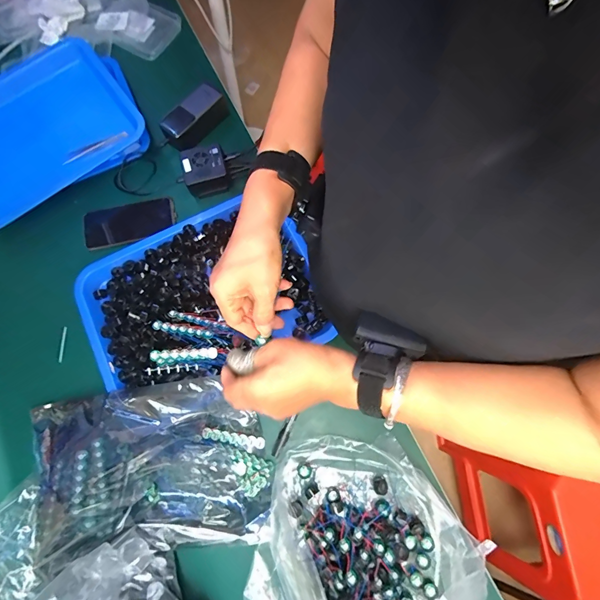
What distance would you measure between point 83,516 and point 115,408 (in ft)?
0.472

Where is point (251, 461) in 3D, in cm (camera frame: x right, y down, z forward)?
(-7.4, 24.3, 50.9)

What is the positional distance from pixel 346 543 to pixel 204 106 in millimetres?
752

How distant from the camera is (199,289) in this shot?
1.845 ft

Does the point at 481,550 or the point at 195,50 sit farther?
the point at 195,50

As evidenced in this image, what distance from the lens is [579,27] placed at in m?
0.149

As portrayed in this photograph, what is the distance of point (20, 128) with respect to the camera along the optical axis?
0.606 m

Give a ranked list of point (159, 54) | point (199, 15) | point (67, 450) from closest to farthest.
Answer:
point (67, 450) < point (159, 54) < point (199, 15)

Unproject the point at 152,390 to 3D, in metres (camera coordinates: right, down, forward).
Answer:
(-0.221, 0.135, 0.501)

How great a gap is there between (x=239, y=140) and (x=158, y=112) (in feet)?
0.726

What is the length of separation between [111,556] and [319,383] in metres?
0.382

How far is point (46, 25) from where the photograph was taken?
658 millimetres

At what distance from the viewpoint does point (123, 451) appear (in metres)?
0.485

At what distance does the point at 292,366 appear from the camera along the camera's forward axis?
31.5 cm

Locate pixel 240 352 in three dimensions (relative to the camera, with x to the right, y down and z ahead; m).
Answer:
(-0.065, 0.057, 0.367)

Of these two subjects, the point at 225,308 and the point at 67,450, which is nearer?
the point at 225,308

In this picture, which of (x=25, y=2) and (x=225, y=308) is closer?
(x=225, y=308)

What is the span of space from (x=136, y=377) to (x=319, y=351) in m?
0.351

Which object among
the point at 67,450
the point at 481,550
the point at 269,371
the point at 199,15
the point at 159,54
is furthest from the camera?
the point at 199,15

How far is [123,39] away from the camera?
68.6cm

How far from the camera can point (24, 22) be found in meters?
0.656

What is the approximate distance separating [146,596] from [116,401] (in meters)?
0.247

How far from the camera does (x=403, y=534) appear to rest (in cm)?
48.6
